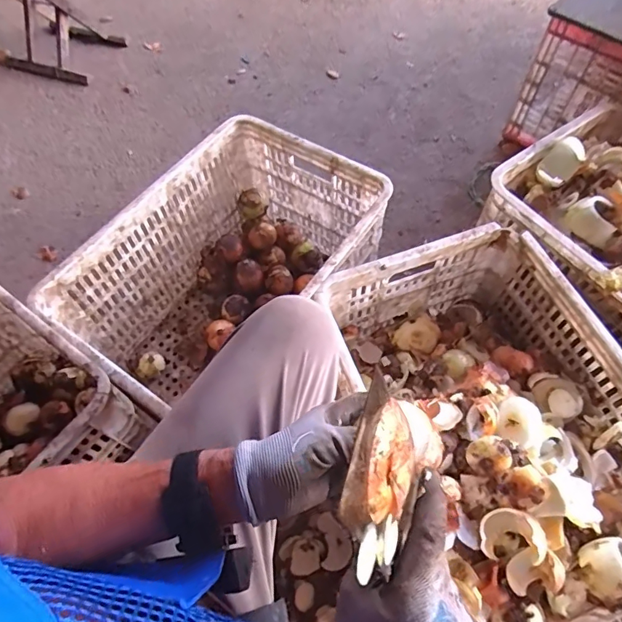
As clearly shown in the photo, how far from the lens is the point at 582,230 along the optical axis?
2.424ft

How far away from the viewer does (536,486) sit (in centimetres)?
53.2

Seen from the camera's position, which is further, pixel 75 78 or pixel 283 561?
pixel 75 78

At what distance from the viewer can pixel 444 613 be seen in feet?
0.85

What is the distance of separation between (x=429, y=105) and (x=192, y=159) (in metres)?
0.86

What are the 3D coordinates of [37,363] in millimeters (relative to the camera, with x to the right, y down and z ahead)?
(-522, 99, 855)

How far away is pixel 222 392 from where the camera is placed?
1.432ft

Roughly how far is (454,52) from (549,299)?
1.14 m

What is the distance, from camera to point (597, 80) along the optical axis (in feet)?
3.32

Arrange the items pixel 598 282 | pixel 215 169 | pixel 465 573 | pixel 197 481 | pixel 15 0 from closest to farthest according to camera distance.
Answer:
pixel 197 481 < pixel 465 573 < pixel 598 282 < pixel 215 169 < pixel 15 0

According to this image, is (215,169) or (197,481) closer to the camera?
(197,481)

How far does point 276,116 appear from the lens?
126.8 centimetres

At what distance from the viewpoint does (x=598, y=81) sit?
3.317ft

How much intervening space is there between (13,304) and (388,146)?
0.98 m

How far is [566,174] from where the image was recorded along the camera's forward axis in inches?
32.07

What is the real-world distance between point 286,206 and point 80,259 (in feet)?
1.48

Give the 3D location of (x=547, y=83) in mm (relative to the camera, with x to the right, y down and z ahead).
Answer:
(569, -548, 1087)

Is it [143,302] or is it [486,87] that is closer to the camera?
[143,302]

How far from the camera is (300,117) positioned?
4.302 ft

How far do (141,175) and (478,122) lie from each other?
3.158 feet

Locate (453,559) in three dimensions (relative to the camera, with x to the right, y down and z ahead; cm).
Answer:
(17.0, 29.6, 53.6)

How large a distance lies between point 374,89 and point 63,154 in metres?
0.94

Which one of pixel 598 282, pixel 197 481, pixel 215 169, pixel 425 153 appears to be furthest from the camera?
pixel 425 153
